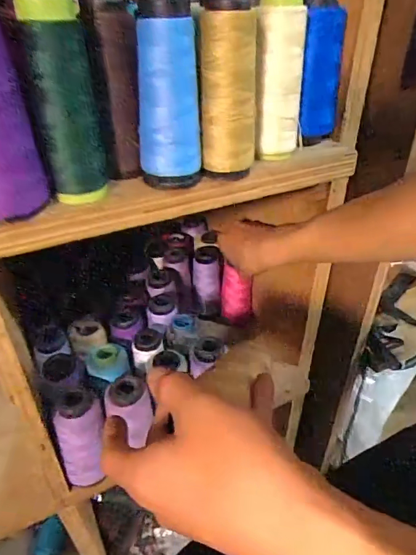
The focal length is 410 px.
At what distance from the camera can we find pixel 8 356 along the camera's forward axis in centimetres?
30.6

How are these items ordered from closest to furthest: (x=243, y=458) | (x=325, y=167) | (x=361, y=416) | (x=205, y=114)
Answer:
(x=243, y=458), (x=205, y=114), (x=325, y=167), (x=361, y=416)

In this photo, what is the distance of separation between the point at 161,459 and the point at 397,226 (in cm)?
26.8

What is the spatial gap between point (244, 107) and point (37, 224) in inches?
6.33

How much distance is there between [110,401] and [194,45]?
0.997 feet

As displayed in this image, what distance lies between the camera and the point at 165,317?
49.8 centimetres

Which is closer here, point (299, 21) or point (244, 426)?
point (244, 426)

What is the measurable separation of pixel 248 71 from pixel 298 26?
2.48 inches

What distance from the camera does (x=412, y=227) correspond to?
333mm

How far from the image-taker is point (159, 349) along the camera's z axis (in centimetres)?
44.6

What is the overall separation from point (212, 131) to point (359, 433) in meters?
0.718

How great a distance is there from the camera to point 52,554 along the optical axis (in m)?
0.632

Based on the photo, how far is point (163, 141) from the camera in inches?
10.88

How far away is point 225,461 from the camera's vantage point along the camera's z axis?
6.56 inches

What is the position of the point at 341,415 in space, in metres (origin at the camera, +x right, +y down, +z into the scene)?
(0.216, 0.222, 0.658)

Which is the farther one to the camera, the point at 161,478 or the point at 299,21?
the point at 299,21

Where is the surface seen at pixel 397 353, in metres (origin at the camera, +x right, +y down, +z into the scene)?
(0.281, 0.113, 0.606)

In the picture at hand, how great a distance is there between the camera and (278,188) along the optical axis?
348mm

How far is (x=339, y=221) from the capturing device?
1.252 ft

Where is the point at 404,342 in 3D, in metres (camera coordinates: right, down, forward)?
(0.296, 0.098, 0.618)

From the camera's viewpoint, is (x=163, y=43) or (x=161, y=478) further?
(x=163, y=43)

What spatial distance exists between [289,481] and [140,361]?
30.9 centimetres

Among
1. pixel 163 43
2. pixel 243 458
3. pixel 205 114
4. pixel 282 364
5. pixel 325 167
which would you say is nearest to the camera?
pixel 243 458
